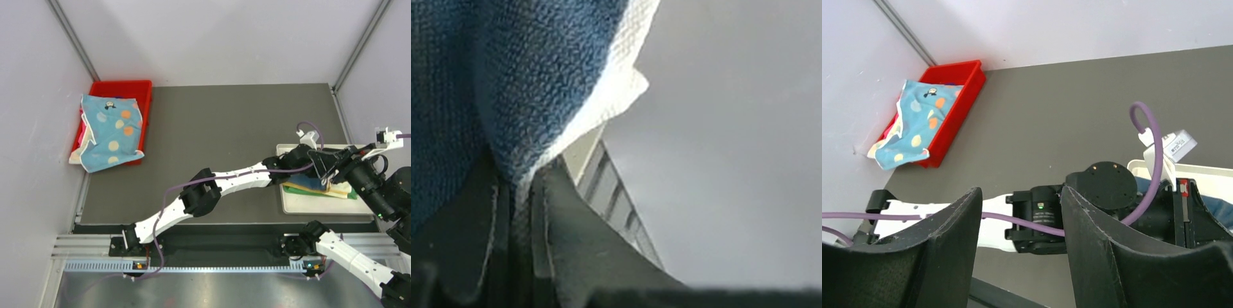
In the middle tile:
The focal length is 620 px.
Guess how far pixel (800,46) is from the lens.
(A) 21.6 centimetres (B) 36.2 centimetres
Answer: B
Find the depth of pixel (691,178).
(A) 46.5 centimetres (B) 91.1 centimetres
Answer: A
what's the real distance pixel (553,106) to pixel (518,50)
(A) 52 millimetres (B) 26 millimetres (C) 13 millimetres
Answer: C
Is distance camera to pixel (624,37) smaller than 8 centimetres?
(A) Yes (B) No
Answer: B
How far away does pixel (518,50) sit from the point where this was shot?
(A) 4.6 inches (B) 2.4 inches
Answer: A
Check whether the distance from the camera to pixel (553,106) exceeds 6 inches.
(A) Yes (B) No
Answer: B
